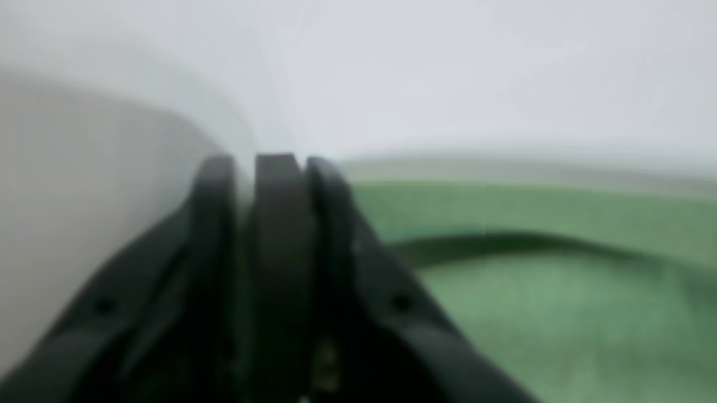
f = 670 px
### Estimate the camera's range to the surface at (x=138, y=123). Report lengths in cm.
11.3 centimeters

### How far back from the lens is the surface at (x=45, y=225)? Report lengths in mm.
106 millimeters

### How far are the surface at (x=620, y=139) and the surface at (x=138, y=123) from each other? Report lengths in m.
0.098 meters

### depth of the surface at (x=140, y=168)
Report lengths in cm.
11.3 centimeters

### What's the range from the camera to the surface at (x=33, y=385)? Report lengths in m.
0.064 meters

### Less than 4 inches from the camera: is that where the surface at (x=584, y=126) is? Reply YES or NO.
NO

